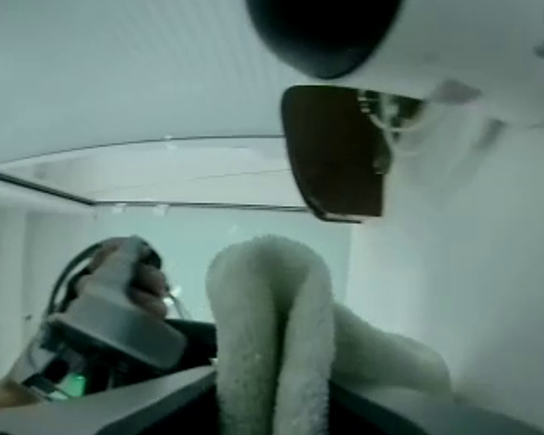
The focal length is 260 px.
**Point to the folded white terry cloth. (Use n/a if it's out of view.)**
(277, 353)

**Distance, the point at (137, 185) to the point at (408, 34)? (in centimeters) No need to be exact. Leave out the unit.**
178

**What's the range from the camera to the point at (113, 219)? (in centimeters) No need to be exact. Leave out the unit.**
156

